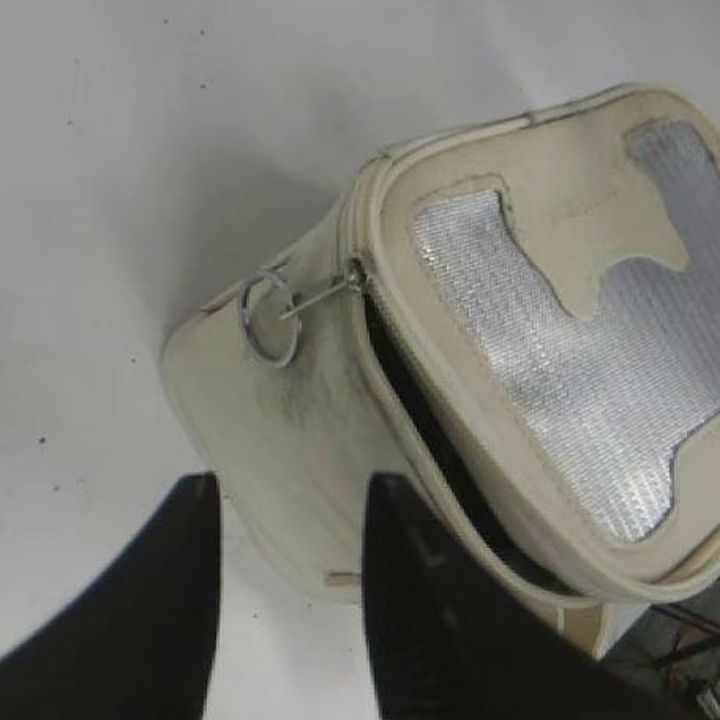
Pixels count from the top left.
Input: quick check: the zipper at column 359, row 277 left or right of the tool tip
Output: Looks like right.
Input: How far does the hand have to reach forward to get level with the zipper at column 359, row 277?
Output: I'd say 9.5 centimetres.
